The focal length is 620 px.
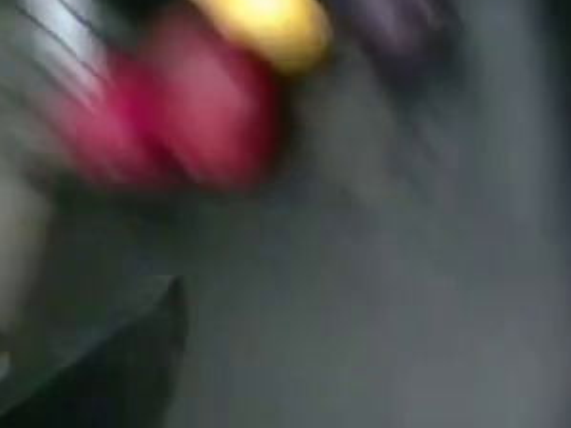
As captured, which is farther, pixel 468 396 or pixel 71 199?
pixel 71 199

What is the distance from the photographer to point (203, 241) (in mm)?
423

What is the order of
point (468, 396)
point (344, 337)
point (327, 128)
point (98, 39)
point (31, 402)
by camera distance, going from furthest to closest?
point (98, 39) → point (327, 128) → point (344, 337) → point (468, 396) → point (31, 402)

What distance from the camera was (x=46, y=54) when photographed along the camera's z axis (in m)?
0.46

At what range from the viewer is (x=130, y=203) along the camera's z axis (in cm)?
46.1

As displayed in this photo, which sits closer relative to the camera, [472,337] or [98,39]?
[472,337]

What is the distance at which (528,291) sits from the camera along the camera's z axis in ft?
1.07

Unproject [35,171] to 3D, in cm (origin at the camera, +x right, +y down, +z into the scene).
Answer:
(-19.5, -3.4, 51.0)

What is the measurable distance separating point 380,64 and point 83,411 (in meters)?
0.37

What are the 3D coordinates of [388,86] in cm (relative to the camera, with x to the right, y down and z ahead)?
(7.0, -8.6, 40.9)

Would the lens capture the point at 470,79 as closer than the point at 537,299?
No

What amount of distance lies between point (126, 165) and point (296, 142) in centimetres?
11.3

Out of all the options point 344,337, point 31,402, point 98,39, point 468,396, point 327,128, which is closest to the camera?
point 31,402

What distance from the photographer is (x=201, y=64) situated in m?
0.41

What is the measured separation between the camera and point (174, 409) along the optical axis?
388 millimetres

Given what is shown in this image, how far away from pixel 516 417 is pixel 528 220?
4.23 inches

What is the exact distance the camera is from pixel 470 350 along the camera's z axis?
1.077ft

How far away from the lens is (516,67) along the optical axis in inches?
14.81

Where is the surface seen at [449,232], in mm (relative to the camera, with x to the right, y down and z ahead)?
(97, 11, 357)

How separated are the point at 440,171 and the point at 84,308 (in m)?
0.26

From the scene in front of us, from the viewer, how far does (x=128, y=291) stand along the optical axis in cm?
43.3

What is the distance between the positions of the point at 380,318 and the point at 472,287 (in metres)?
0.06
